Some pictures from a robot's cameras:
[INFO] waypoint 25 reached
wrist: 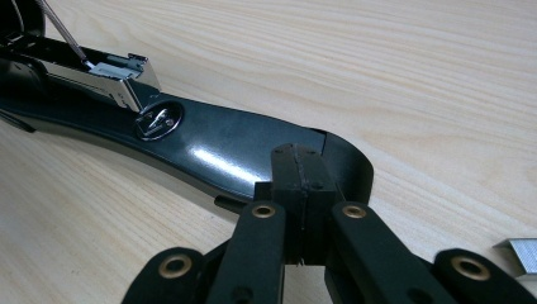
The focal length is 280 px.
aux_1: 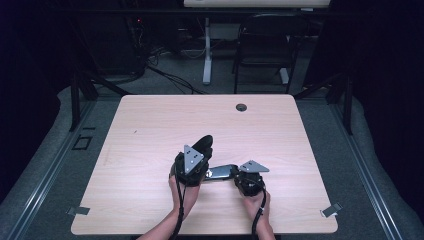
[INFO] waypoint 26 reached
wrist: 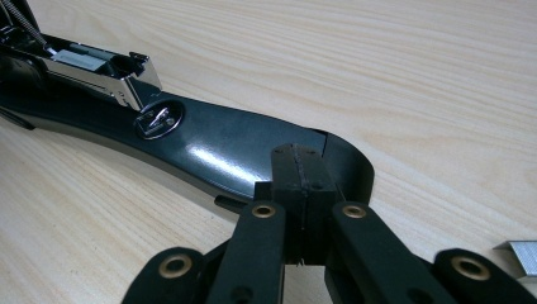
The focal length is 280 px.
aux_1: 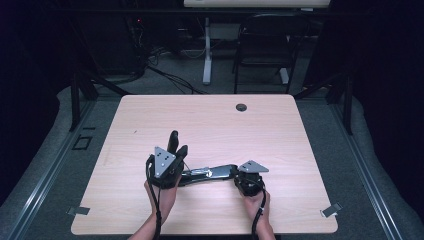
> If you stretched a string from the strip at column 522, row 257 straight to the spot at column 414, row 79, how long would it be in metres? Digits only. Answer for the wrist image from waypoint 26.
0.113
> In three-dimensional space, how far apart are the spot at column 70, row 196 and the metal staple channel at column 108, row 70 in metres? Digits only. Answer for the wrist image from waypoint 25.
0.065
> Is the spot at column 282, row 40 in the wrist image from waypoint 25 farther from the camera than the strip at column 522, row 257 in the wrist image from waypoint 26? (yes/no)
yes
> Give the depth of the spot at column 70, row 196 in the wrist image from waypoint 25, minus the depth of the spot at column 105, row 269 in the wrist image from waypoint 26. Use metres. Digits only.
0.024
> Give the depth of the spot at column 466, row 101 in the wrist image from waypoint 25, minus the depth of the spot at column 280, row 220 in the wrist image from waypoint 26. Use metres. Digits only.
0.092
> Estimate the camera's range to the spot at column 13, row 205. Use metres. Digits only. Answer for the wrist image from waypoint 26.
0.134
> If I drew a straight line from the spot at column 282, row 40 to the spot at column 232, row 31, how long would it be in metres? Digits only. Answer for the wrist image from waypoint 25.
0.043
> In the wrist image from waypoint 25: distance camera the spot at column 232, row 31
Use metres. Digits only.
0.222
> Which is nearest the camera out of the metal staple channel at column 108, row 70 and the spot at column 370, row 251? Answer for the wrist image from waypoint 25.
spot at column 370, row 251
